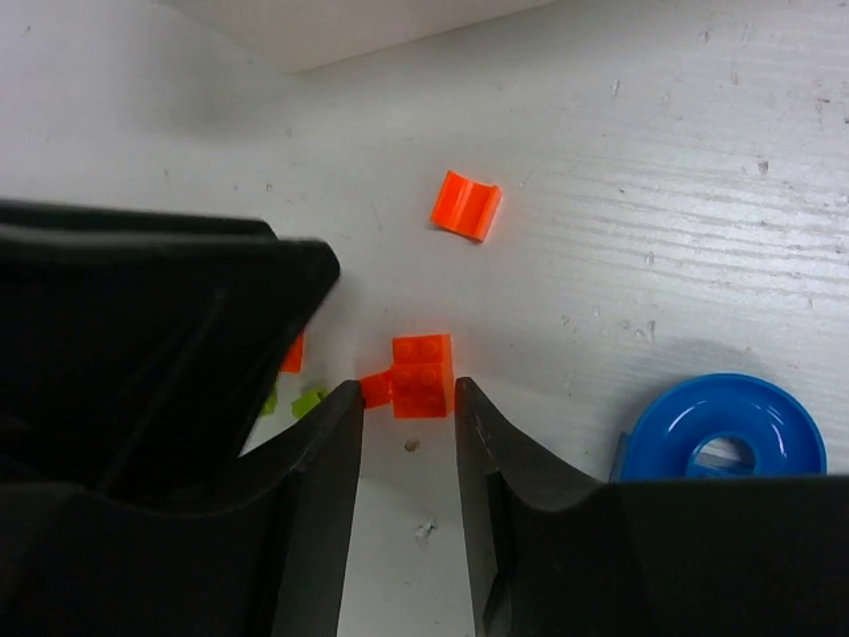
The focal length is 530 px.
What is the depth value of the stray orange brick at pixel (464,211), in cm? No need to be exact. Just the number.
15
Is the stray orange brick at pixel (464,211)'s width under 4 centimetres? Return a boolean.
True
